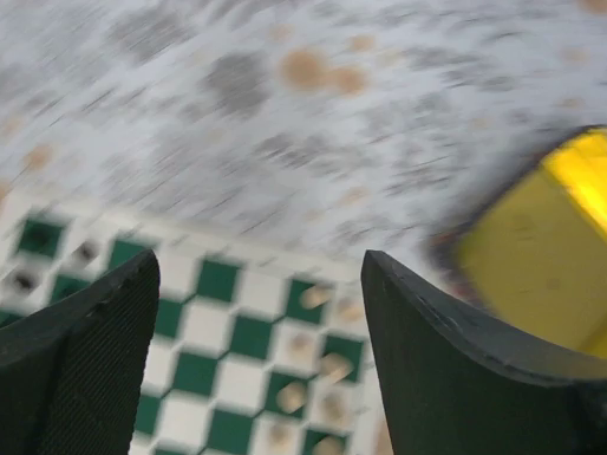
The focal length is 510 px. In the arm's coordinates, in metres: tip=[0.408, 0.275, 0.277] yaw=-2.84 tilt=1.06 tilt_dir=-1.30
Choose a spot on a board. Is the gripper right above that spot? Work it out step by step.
Board: at (240, 317)
Going straight down, the gripper lands at: (247, 284)
Error right in the picture: about -0.005 m
Error up in the picture: about -0.027 m
Picture right, in the arm's axes = (cos(yaw), sin(yaw)) = (cos(-2.84), sin(-2.84)) = (-0.955, -0.297)
Picture up, in the arm's axes = (-sin(yaw), cos(yaw)) = (0.297, -0.955)
Move = error right * picture right + error up * picture up = -0.005 * (-0.955, -0.297) + (-0.027) * (0.297, -0.955) = (-0.003, 0.027) m
Goal = tip + move = (0.408, 0.275) + (-0.003, 0.027) = (0.405, 0.302) m
Distance to move = sqrt((-0.003)^2 + 0.027^2) = 0.027 m
Lined up (within 0.02 m)? 0.027 >= 0.02, so no
